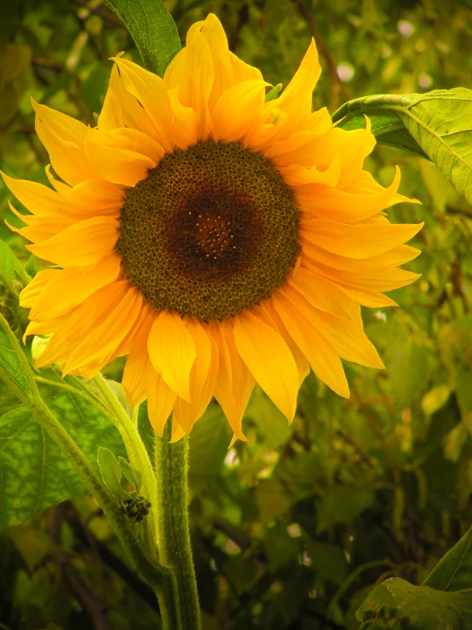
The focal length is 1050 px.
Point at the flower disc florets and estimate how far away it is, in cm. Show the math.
Position in the image: (209, 232)
Edges: (129, 278), (287, 186)
Span in the image = √((287 - 129)² + (278 - 186)²) = 183 px
Actual span ≈ 10.3 cm
Distance = focal length × actual span / span in the image = 1050 × 10.3 / 183 = 59.1 cm
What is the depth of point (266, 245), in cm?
60.1
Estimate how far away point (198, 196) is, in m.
0.58
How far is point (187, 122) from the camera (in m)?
0.54
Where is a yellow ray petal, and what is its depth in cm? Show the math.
Position in the image: (357, 237)
Edges: (301, 234), (411, 238)
Span in the image = √((411 - 301)² + (238 - 234)²) = 110 px
Actual span ≈ 5.9 cm
Distance = focal length × actual span / span in the image = 1050 × 5.9 / 110 = 56.3 cm
